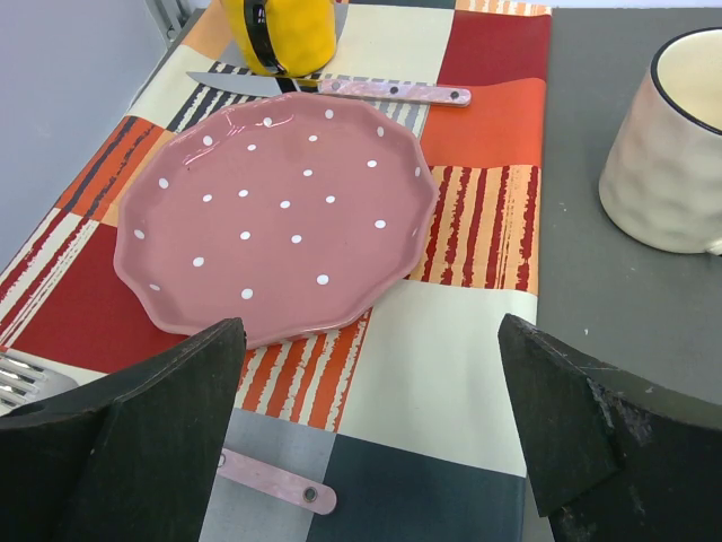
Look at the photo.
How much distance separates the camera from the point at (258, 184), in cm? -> The point at (258, 184) sits about 29.4 centimeters away.
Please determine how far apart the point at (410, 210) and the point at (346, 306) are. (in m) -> About 0.073 meters apart.
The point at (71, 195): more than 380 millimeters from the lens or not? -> no
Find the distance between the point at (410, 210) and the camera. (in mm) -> It's 269 millimeters away.
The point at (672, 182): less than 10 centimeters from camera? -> no
